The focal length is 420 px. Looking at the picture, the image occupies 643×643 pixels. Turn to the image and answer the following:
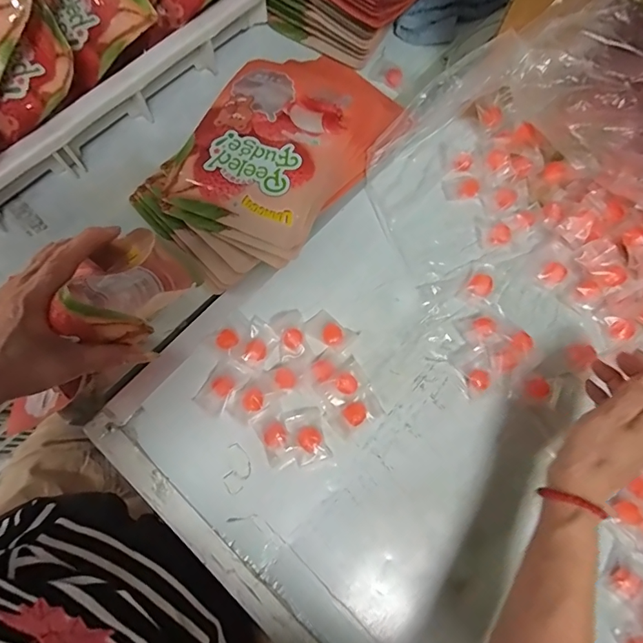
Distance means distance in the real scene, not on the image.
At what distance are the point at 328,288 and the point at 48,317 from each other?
250 millimetres

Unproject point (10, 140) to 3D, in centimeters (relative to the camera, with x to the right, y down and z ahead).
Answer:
(-30.6, -17.8, 41.0)

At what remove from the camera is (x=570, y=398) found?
1.320ft

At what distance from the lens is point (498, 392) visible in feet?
1.340

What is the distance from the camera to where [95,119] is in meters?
0.431

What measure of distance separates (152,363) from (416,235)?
30.7 centimetres

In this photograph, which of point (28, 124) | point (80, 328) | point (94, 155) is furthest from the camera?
point (94, 155)

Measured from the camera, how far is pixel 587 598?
0.901 feet

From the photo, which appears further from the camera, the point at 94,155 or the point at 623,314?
the point at 94,155

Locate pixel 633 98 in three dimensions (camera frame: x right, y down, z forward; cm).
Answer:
(27.7, -19.8, 37.0)

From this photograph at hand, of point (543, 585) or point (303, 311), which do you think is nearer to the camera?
point (543, 585)

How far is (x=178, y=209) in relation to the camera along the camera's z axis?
1.467 feet

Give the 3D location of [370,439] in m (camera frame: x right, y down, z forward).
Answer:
(0.046, 0.113, 0.397)

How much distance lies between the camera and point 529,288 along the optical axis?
0.447m

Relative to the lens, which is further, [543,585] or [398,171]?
[398,171]

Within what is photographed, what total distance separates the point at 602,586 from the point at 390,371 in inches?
10.35

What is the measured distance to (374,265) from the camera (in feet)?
1.460

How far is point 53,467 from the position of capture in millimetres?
470

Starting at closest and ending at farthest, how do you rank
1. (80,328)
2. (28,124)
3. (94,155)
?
(80,328) < (28,124) < (94,155)

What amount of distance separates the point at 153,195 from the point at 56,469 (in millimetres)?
324

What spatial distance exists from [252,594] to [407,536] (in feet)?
0.472

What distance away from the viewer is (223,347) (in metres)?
0.413

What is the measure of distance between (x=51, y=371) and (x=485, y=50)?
44.0cm
